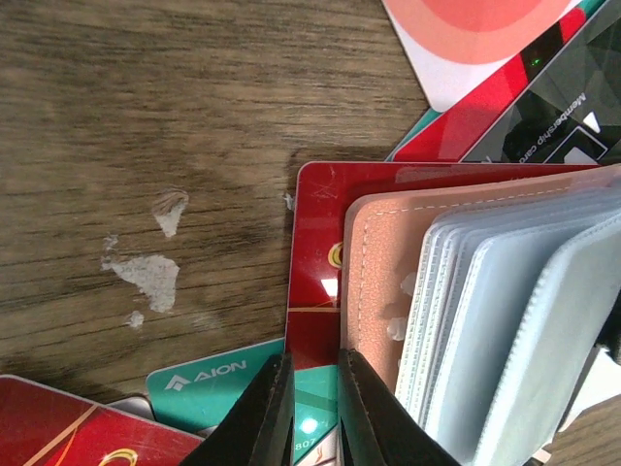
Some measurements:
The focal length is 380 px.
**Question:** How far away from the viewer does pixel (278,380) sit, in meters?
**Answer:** about 0.077 meters

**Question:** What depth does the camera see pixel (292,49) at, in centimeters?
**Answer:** about 6.6 centimeters

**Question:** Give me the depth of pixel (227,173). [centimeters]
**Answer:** about 7.1 centimeters

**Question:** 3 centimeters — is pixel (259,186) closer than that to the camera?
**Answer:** no

